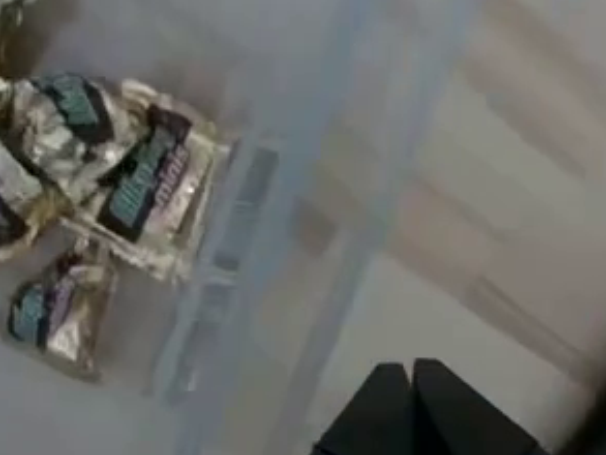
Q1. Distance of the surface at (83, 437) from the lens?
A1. The camera is 0.229m from the surface at (83, 437).

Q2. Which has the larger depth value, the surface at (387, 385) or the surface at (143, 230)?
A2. That would be the surface at (143, 230).

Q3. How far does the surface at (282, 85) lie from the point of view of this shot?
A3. Looks like 0.214m.

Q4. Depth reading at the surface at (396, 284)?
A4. It's roughly 0.227m from the lens.

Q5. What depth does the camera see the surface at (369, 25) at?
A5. I'd estimate 0.213m.

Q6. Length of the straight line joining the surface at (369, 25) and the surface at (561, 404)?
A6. They're about 0.149m apart.

